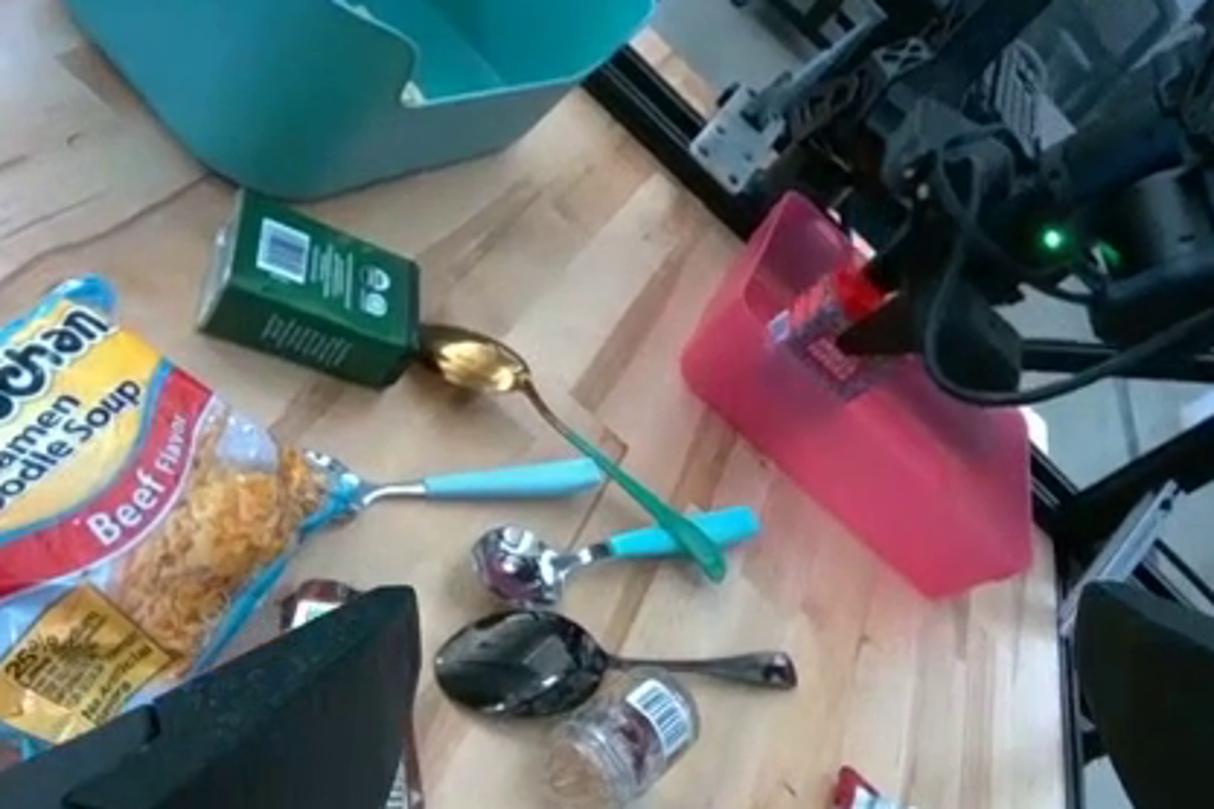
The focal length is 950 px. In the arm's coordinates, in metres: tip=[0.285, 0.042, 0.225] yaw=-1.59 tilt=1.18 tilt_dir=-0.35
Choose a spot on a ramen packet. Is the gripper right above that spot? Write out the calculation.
Ramen packet: pixel (33, 536)
Where the gripper would land: below the picture
Gap right in the picture ≈ -0.078 m
Gap up in the picture ≈ 0.095 m
Picture right, in the arm's axes = (cos(yaw), sin(yaw)) = (cos(-1.59), sin(-1.59)) = (-0.019, -1.000)
Picture up, in the arm's axes = (-sin(yaw), cos(yaw)) = (1.000, -0.019)
Move = gap right * picture right + gap up * picture up = -0.078 * (-0.019, -1.000) + 0.095 * (1.000, -0.019) = (0.096, 0.076) m
New position = tip + move = (0.285, 0.042) + (0.096, 0.076) = (0.381, 0.118) m
Length of the move = sqrt(0.096^2 + 0.076^2) = 0.122 m
Lined up (within 0.02 m)? 0.122 >= 0.02, so no
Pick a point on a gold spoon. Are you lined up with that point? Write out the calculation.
Gold spoon: pixel (473, 362)
Where the gripper would land: below the picture
Gap right in the picture ≈ 0.046 m
Gap up in the picture ≈ 0.263 m
Picture right, in the arm's axes = (cos(yaw), sin(yaw)) = (cos(-1.59), sin(-1.59)) = (-0.019, -1.000)
Picture up, in the arm's axes = (-sin(yaw), cos(yaw)) = (1.000, -0.019)
Move = gap right * picture right + gap up * picture up = 0.046 * (-0.019, -1.000) + 0.263 * (1.000, -0.019) = (0.262, -0.051) m
New position = tip + move = (0.285, 0.042) + (0.262, -0.051) = (0.547, -0.009) m
Length of the move = sqrt(0.262^2 + (-0.051)^2) = 0.267 m
Lined up (within 0.02 m)? 0.267 >= 0.02, so no
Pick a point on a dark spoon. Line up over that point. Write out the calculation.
Dark spoon: pixel (525, 664)
Where the gripper would land: below the picture
Gap right in the picture ≈ 0.094 m
Gap up in the picture ≈ 0.126 m
Picture right, in the arm's axes = (cos(yaw), sin(yaw)) = (cos(-1.59), sin(-1.59)) = (-0.019, -1.000)
Picture up, in the arm's axes = (-sin(yaw), cos(yaw)) = (1.000, -0.019)
Move = gap right * picture right + gap up * picture up = 0.094 * (-0.019, -1.000) + 0.126 * (1.000, -0.019) = (0.124, -0.096) m
New position = tip + move = (0.285, 0.042) + (0.124, -0.096) = (0.409, -0.054) m
Length of the move = sqrt(0.124^2 + (-0.096)^2) = 0.157 m
Lined up before the move (within 0.02 m)? 0.157 >= 0.02, so no
